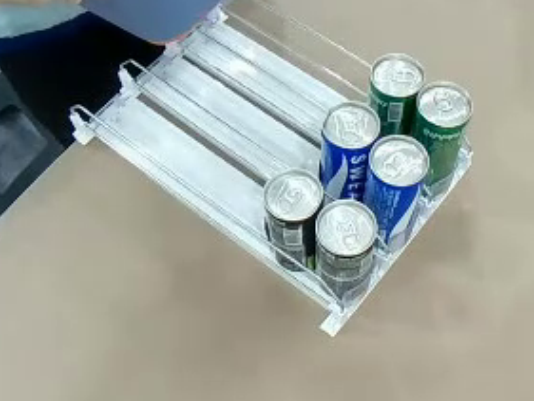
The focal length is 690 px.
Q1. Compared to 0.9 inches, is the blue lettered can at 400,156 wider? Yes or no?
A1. yes

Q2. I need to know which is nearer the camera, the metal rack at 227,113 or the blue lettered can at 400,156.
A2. blue lettered can

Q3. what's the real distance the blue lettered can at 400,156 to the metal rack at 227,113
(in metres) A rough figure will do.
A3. 0.26

